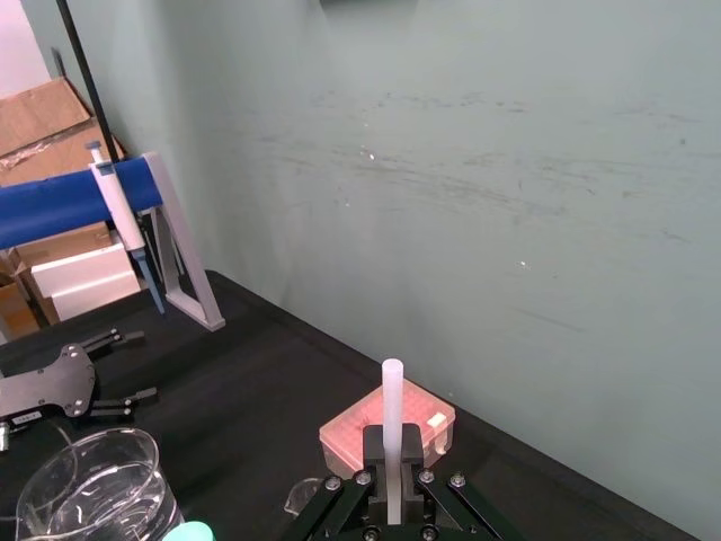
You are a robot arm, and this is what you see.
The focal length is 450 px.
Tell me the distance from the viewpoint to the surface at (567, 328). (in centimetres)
69.9 cm.
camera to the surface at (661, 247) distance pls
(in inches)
21.9 in.
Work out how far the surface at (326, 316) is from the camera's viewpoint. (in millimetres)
1210 mm.
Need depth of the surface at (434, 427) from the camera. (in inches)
17.1 in.
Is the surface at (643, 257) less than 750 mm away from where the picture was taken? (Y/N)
Y.
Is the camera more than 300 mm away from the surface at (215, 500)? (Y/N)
Y.
